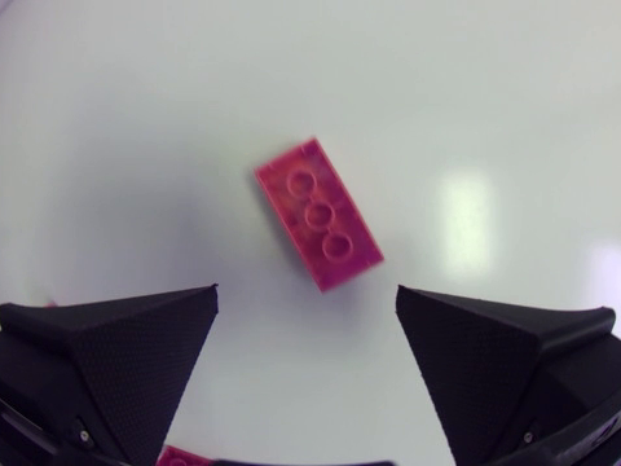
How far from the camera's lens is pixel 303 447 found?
0.531 ft

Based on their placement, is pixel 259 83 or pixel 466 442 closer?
pixel 466 442

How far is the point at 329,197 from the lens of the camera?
0.450 feet

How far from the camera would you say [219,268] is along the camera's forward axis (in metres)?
0.155

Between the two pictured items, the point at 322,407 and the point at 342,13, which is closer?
the point at 342,13

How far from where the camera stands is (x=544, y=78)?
5.01 inches

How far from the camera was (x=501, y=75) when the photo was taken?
0.131m

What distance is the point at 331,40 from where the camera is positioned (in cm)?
13.9

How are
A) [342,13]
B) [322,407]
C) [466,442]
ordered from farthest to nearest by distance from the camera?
[322,407]
[342,13]
[466,442]

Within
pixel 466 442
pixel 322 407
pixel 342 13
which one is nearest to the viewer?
pixel 466 442

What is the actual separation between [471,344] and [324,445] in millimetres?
153

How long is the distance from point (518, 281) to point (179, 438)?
26.1 cm

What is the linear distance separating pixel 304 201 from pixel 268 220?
2.4cm

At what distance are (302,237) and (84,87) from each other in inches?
8.02

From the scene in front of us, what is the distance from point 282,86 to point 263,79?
0.040 feet

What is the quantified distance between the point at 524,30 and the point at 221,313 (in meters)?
0.271

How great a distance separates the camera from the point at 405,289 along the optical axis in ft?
0.350

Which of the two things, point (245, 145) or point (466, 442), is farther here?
point (245, 145)

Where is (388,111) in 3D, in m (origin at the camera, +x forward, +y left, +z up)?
(0.140, -0.041, 0.062)

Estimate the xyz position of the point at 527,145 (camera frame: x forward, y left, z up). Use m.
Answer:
(0.134, -0.128, 0.050)

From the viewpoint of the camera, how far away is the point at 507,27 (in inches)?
4.98

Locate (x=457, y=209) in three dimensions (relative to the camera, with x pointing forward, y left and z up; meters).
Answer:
(0.141, -0.077, 0.012)

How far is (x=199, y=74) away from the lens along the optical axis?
147mm
